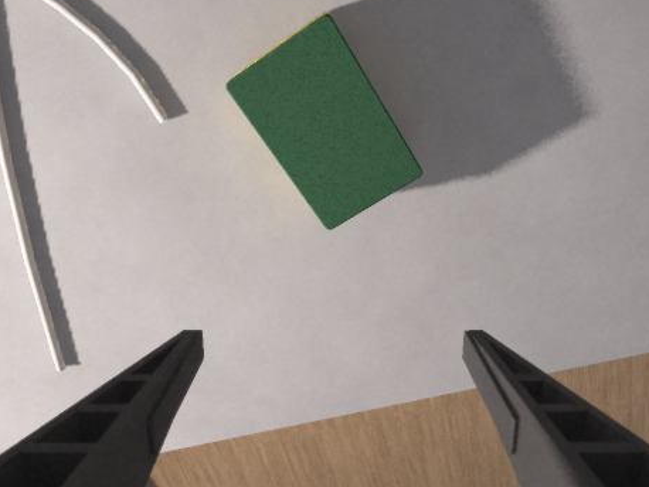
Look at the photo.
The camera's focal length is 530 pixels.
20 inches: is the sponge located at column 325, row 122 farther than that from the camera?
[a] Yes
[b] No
b
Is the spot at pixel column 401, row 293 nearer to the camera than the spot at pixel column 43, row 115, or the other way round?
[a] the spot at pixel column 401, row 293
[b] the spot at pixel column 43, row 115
b
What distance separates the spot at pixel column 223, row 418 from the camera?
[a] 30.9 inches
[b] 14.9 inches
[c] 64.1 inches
b
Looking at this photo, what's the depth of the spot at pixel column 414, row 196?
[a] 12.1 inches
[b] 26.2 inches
a
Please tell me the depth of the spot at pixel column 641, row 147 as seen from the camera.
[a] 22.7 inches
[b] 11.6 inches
b
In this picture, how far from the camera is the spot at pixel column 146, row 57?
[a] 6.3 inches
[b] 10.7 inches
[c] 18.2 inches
b
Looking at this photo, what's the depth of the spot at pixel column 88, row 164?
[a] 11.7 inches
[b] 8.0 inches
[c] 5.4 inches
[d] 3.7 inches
a
